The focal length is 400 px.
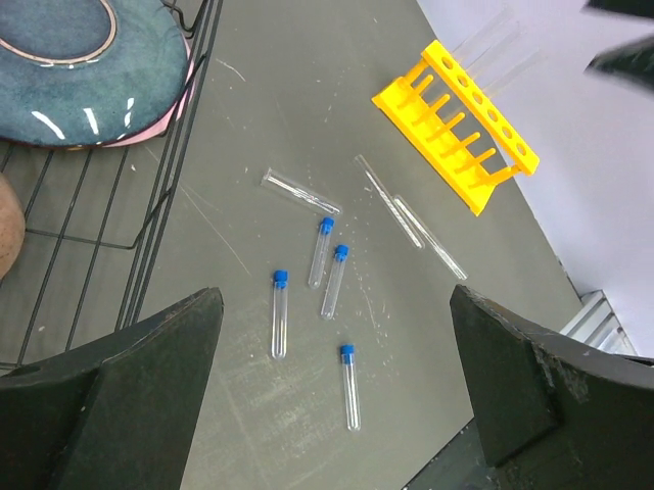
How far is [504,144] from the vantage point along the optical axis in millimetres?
556

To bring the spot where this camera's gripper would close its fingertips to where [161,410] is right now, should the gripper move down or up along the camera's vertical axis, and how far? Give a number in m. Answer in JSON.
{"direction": "down", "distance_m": 0.022}

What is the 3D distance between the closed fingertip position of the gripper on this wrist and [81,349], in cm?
8.3

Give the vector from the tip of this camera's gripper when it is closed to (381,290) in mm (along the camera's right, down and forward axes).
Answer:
(58, 34, 327)

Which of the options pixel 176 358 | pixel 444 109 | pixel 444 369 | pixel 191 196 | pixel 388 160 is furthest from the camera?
pixel 444 109

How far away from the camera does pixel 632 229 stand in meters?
0.651

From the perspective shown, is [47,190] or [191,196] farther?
[191,196]

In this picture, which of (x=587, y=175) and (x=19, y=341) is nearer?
(x=19, y=341)

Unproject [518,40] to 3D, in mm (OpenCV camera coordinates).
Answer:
(327, -361, 693)

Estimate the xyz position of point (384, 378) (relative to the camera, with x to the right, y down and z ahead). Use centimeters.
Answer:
(5.8, 14.6, 43.8)

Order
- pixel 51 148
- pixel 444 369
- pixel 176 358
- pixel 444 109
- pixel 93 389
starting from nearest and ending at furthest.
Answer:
pixel 93 389 < pixel 176 358 < pixel 51 148 < pixel 444 369 < pixel 444 109

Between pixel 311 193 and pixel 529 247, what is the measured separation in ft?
1.321

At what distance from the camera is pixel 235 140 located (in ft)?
1.458

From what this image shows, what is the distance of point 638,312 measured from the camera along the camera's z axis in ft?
2.250

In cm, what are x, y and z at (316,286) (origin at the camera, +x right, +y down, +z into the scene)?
(-1.7, 4.4, 43.2)

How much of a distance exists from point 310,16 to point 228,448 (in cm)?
56.1

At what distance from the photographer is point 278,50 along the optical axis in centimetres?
52.1

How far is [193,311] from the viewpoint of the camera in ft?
0.399

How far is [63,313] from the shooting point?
0.313 m

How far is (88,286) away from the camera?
328mm

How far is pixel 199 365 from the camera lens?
12.6cm

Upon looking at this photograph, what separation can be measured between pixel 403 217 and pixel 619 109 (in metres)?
0.399

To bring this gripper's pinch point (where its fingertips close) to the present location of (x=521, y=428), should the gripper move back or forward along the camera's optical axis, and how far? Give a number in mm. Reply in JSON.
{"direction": "back", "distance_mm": 58}

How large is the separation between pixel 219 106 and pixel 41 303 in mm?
265

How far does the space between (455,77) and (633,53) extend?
0.281 m

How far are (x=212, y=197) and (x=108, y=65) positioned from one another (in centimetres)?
14.3

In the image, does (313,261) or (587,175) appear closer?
(313,261)
